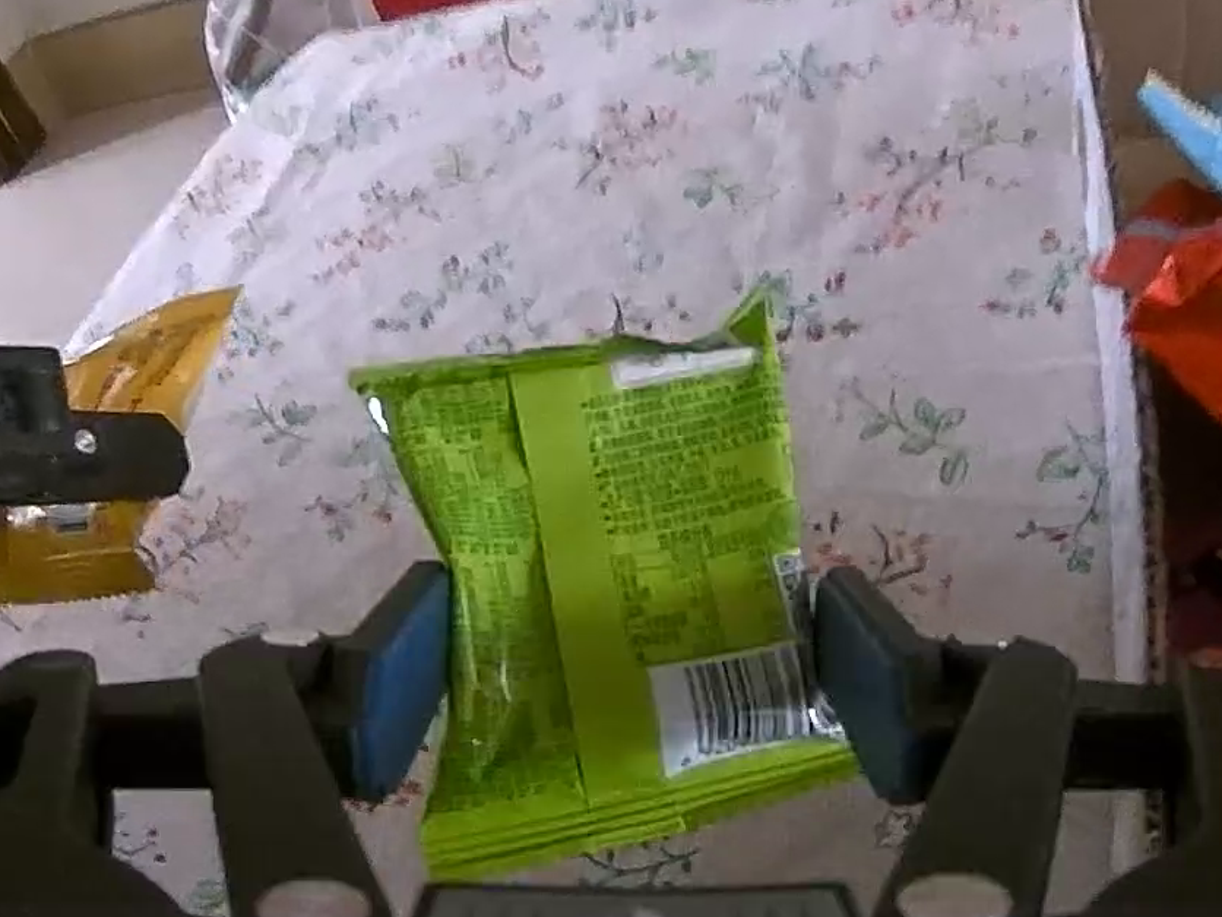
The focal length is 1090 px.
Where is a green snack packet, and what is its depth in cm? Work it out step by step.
Pixel: (610, 506)
Edges: (554, 349), (643, 838)
Size in pixels = sqrt((643 - 554)^2 + (838 - 349)^2) = 497 px
Real size: about 6.2 cm
Distance from the camera = focal length * real size / size in pixels = 1090 * 6.2 / 497 = 13.6 cm
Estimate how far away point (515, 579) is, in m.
0.129
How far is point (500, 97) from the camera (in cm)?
45.5
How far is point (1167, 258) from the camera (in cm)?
17.7
